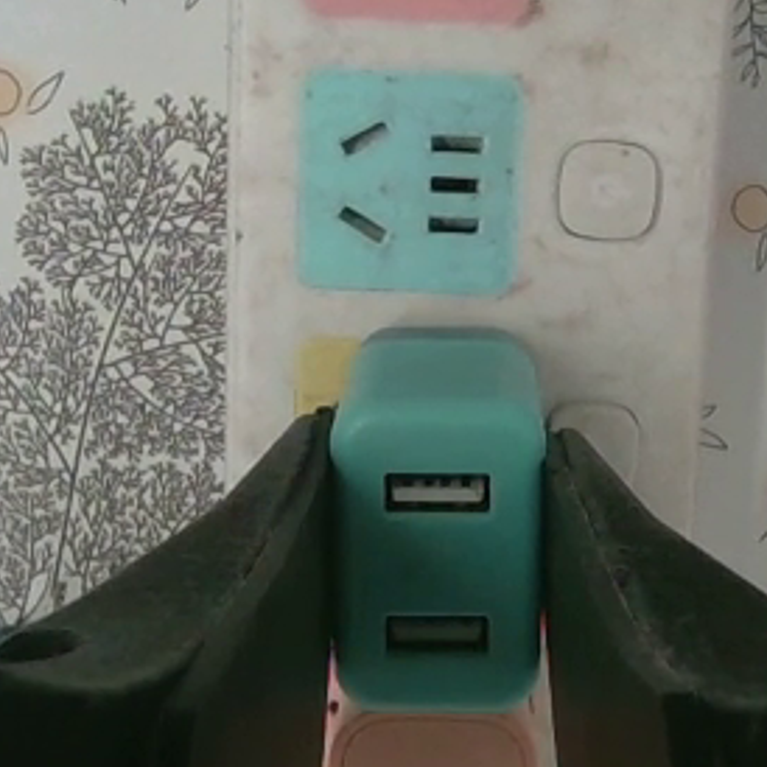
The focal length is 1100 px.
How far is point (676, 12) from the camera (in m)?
0.168
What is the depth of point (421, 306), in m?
0.176
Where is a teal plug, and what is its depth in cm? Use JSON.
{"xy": [440, 410], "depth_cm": 12.9}
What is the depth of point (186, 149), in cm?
20.1
